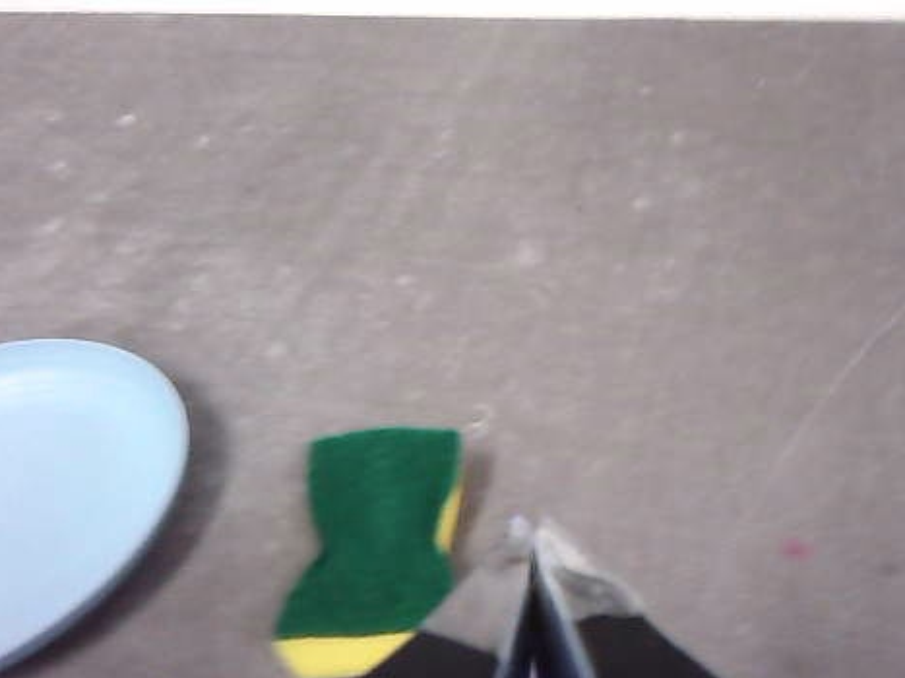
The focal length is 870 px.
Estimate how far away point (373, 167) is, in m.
0.61
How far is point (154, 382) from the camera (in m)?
0.44
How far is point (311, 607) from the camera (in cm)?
32.7
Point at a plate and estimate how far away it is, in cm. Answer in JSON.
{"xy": [14, 489], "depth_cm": 41.5}
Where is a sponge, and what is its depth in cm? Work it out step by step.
Location: (373, 537)
Endpoints: (319, 543), (454, 569)
Size in the image = sqrt((454 - 319)^2 + (569 - 543)^2) = 137 px
Actual size: about 5.8 cm
Depth = focal length * actual size / size in the image = 870 * 5.8 / 137 = 36.8 cm
